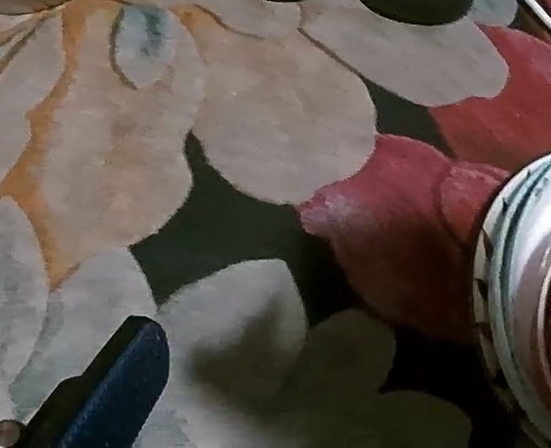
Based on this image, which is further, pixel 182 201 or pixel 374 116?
pixel 374 116

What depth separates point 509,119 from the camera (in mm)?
309

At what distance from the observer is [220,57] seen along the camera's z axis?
312 mm

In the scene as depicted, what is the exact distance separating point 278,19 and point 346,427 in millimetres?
251

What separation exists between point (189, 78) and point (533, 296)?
0.739ft

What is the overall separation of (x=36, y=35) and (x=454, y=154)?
0.284 meters

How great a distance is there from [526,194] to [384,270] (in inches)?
3.25

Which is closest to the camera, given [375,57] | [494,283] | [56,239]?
[494,283]

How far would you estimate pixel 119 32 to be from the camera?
31.5 cm

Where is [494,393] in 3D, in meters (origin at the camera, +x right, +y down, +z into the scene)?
(0.108, 0.090, 0.243)

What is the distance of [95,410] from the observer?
0.299 feet

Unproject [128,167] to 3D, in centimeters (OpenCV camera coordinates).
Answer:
(-8.2, -2.9, 28.0)

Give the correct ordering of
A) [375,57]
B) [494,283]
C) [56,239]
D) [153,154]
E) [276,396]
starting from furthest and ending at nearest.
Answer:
[375,57]
[153,154]
[56,239]
[276,396]
[494,283]

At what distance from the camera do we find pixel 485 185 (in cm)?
28.9

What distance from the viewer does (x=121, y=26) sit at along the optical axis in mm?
317

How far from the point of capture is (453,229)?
277 millimetres

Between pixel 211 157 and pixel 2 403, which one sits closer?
pixel 2 403

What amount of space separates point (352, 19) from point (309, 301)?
19.4cm

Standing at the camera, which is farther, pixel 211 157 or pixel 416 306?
pixel 211 157

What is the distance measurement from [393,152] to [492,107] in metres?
0.081

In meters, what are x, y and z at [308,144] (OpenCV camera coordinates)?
(0.018, -0.045, 0.292)

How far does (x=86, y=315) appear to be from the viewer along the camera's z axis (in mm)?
249

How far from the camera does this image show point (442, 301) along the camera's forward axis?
0.262m
